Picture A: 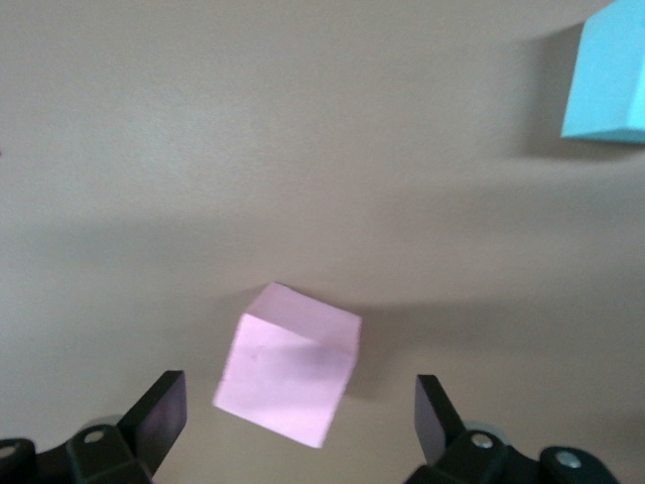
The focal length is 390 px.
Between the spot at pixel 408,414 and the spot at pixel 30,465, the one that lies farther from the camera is the spot at pixel 408,414.
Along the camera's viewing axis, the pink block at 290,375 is 8.0 inches out.
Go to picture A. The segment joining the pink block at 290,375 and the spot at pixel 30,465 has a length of 4.8 inches.
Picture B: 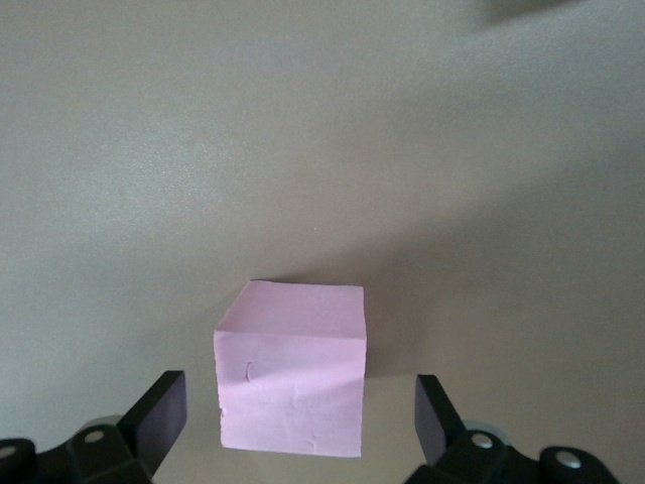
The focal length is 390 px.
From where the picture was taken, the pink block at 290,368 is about 6.3 inches away.
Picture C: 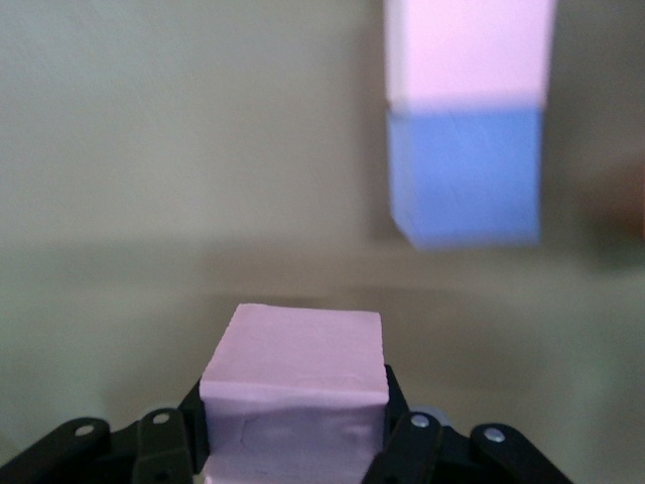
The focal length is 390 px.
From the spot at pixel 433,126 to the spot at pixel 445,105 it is 0.4 inches.
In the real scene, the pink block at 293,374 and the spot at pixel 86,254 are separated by 7.8 inches, point to point.
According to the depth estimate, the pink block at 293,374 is 5.2 inches from the camera.
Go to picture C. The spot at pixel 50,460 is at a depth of 3.7 inches.
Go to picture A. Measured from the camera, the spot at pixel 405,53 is 8.7 inches away.
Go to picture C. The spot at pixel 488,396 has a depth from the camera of 11.2 inches.
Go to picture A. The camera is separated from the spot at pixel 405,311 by 9.9 inches.
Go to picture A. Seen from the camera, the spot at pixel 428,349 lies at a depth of 10.1 inches.
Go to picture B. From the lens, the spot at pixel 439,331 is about 8.5 inches away.
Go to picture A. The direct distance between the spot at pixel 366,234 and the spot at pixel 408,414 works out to 5.1 inches.
